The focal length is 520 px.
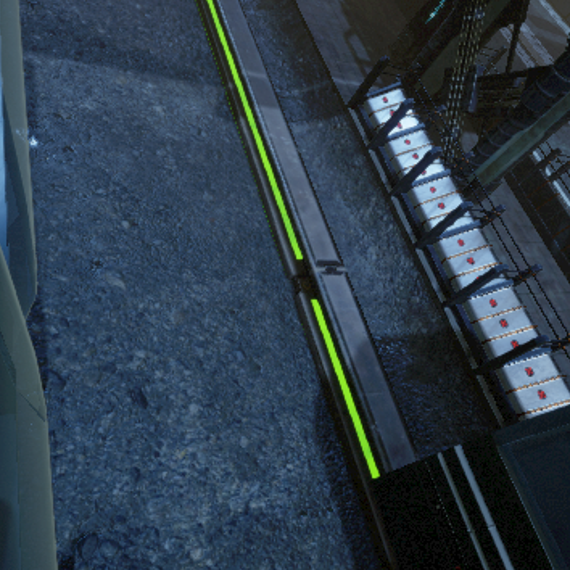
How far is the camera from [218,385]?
753 cm

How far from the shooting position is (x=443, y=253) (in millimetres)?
9394

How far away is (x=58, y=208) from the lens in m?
7.78

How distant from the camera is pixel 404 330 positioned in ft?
30.4

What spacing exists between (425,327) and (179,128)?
5973 millimetres

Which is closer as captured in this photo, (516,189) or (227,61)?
(227,61)

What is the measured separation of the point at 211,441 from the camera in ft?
23.1

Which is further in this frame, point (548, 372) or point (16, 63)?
point (16, 63)

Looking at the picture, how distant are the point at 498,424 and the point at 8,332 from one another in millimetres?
7305

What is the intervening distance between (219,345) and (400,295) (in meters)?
3.52

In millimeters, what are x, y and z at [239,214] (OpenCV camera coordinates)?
(-889, -1309, 9533)

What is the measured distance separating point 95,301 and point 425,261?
5.72 m

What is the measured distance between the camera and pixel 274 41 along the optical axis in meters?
12.6

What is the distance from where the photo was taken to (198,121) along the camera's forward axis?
10.4m

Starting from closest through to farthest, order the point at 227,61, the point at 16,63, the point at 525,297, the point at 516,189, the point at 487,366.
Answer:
1. the point at 487,366
2. the point at 16,63
3. the point at 525,297
4. the point at 227,61
5. the point at 516,189

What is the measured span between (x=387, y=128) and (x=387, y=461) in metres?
6.14

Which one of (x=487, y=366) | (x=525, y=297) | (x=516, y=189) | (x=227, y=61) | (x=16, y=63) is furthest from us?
(x=516, y=189)

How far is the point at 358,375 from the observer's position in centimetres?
791

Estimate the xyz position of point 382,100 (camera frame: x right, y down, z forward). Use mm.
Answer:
(1979, -3852, 10936)

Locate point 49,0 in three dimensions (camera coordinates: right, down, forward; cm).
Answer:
(-493, -592, 1019)

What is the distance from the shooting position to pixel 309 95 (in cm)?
1169

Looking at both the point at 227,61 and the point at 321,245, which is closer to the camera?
the point at 321,245

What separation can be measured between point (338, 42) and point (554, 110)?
5373 mm
